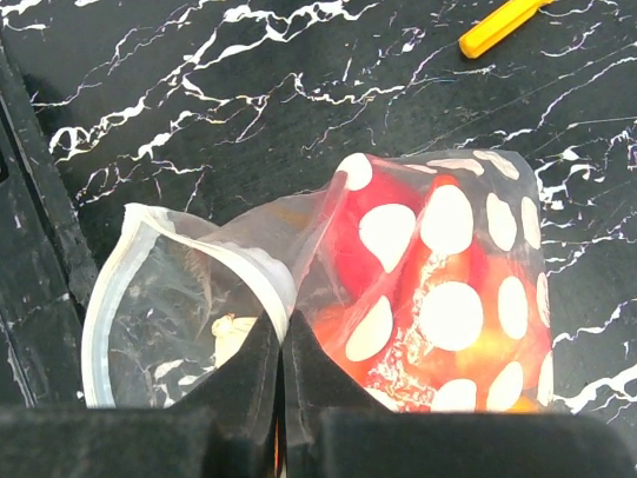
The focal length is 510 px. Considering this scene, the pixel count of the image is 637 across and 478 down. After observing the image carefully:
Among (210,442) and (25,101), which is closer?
(210,442)

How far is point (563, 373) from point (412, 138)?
0.605ft

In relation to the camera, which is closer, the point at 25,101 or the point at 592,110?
the point at 592,110

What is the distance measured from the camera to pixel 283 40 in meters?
0.380

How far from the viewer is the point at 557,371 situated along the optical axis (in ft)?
1.105

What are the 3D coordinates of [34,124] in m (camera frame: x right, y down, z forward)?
(-0.233, -0.094, 0.406)

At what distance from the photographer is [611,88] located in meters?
0.345

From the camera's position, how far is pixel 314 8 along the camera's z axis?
1.241 ft

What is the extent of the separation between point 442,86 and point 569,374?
8.23 inches

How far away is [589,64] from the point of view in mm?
348

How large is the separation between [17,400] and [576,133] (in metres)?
0.457

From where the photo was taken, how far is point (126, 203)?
0.388 metres

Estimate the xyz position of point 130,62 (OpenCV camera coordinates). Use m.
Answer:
(-0.149, -0.139, 0.397)

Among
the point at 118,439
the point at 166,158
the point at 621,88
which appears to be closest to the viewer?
the point at 118,439

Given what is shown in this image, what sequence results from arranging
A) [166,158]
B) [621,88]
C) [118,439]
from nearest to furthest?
[118,439]
[621,88]
[166,158]

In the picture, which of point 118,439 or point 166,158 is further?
point 166,158

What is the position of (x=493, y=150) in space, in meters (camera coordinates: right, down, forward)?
(0.114, -0.058, 0.341)

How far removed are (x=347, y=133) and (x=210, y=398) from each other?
11.98 inches

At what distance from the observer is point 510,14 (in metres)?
0.341

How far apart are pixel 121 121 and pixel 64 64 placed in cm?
7.4

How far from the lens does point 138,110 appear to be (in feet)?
1.289

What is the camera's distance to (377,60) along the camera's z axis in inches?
14.51

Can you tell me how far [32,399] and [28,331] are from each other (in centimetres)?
5.4
